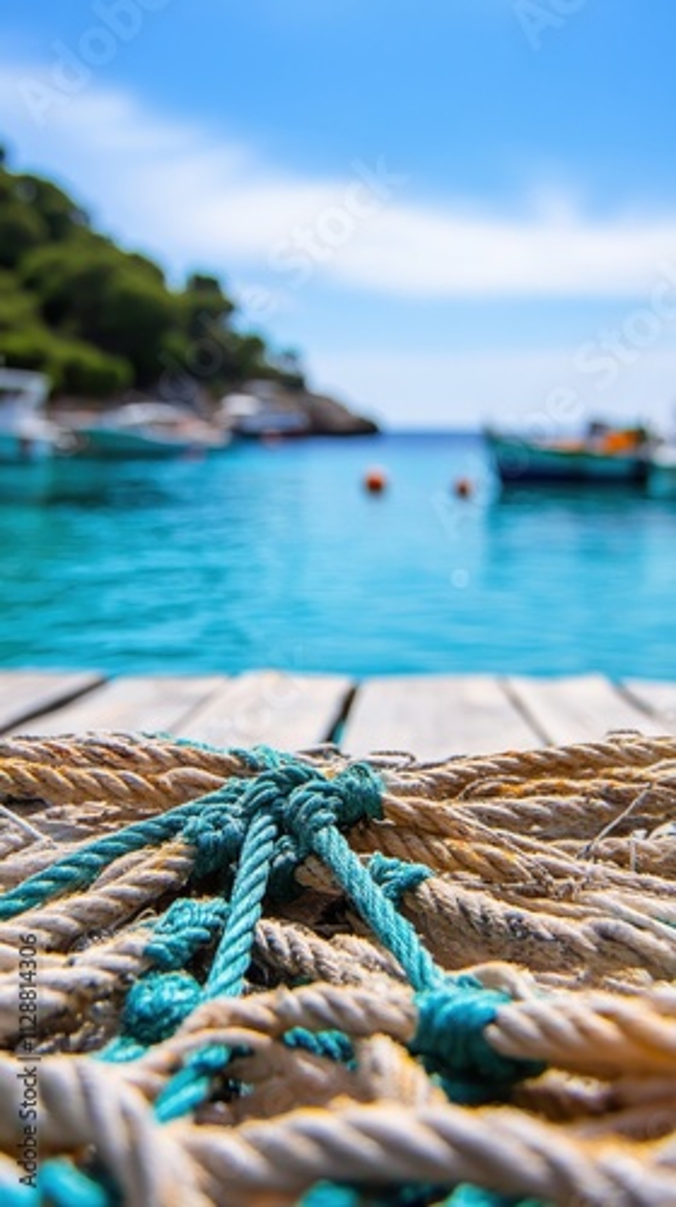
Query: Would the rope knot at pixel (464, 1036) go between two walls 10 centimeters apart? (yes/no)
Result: Yes
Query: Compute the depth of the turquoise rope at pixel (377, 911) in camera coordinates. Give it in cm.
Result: That's 94.7 centimeters.
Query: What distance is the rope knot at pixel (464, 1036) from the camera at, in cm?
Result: I'd say 83.7 centimeters.
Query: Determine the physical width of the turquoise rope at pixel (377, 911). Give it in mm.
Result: roughly 18 millimeters
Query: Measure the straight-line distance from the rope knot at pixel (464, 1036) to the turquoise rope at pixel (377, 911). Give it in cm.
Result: Roughly 12.6 centimeters.
